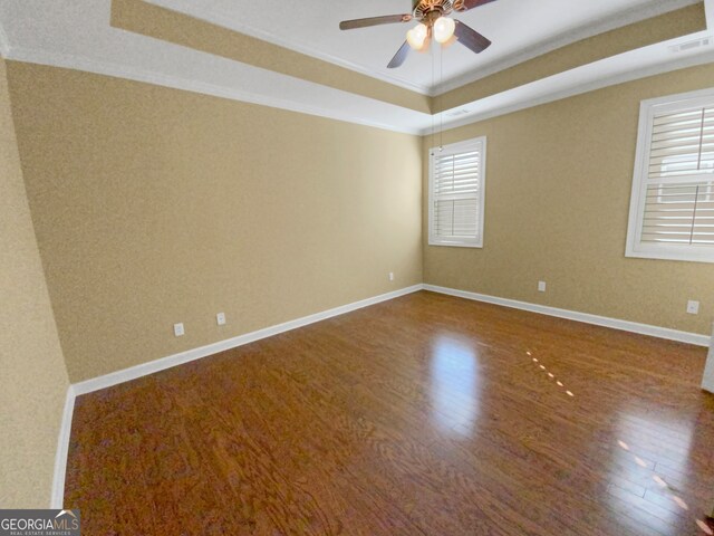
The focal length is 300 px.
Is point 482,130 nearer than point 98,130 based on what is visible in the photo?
No

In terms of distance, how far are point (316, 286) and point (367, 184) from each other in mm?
1596

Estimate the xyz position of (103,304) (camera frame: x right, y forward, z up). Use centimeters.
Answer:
(-202, 239, -29)

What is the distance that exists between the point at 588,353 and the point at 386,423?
2.11 metres

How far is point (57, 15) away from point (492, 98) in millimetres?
3783

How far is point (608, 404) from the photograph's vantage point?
2.02m

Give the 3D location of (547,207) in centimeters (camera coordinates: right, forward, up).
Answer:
(231, 363, 74)

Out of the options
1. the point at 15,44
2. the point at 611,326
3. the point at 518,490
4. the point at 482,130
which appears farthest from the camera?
the point at 482,130

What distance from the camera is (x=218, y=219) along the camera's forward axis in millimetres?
2920

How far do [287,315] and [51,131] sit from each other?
97.6 inches

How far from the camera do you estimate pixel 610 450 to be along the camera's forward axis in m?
1.65

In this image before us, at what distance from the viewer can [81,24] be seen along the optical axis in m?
1.82

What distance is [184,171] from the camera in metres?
2.70

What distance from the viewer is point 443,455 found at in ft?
5.43

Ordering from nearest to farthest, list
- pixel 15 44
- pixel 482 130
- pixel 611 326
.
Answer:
pixel 15 44 → pixel 611 326 → pixel 482 130

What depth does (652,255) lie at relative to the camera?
9.75ft

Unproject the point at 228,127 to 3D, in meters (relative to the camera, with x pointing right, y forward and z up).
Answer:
(-1.25, 2.90, 1.36)

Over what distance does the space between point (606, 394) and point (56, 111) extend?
14.4ft

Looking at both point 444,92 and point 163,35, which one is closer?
point 163,35

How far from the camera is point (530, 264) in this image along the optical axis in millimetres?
3857

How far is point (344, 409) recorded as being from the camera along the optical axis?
2.09 m

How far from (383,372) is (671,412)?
1.90 m

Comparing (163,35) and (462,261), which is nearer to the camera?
(163,35)
